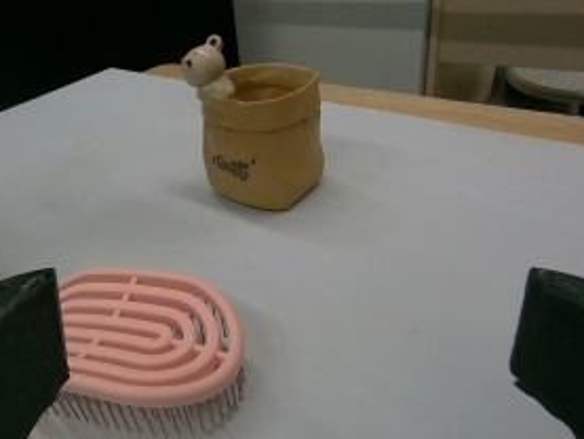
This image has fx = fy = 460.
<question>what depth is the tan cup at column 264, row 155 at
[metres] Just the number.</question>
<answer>0.285</answer>
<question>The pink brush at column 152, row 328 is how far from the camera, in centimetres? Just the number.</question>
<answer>19.6</answer>
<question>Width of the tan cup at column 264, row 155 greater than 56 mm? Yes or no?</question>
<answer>Yes.</answer>
